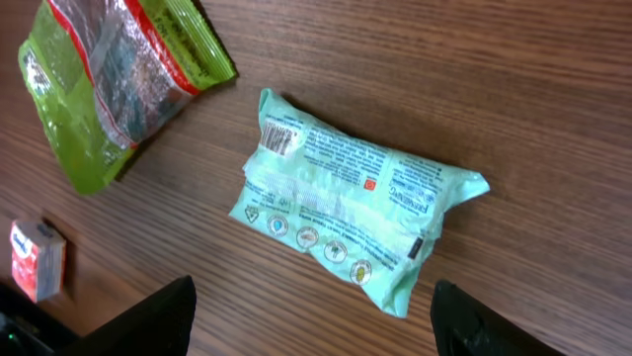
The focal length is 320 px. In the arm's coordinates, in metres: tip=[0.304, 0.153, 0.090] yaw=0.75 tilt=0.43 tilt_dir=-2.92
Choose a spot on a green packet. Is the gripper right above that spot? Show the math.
Green packet: at (348, 198)
Spot straight below the gripper: (367, 216)
Offset right in the image ≈ -0.012 m
Offset up in the image ≈ 0.008 m
Image right, in the arm's axes = (cos(yaw), sin(yaw)) = (cos(0.75), sin(0.75)) = (0.732, 0.682)
Image up, in the arm's axes = (-sin(yaw), cos(yaw)) = (-0.682, 0.732)
Move = offset right * image right + offset up * image up = -0.012 * (0.732, 0.682) + 0.008 * (-0.682, 0.732) = (-0.014, -0.002) m
Target = tip + move = (0.304, 0.153) + (-0.014, -0.002) = (0.290, 0.151) m
Distance to move = sqrt((-0.014)^2 + (-0.002)^2) = 0.014 m
Lined up (within 0.02 m)? 0.014 < 0.02, so yes
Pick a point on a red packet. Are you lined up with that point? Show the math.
Red packet: at (38, 243)
Spot straight below the gripper: (367, 216)
Offset right in the image ≈ -0.326 m
Offset up in the image ≈ -0.076 m
Image right, in the arm's axes = (cos(yaw), sin(yaw)) = (cos(0.75), sin(0.75)) = (0.732, 0.682)
Image up, in the arm's axes = (-sin(yaw), cos(yaw)) = (-0.682, 0.732)
Move = offset right * image right + offset up * image up = -0.326 * (0.732, 0.682) + (-0.076) * (-0.682, 0.732) = (-0.187, -0.278) m
Target = tip + move = (0.304, 0.153) + (-0.187, -0.278) = (0.117, -0.125) m
Distance to move = sqrt((-0.187)^2 + (-0.278)^2) = 0.335 m
Lined up (within 0.02 m)? 0.335 >= 0.02, so no
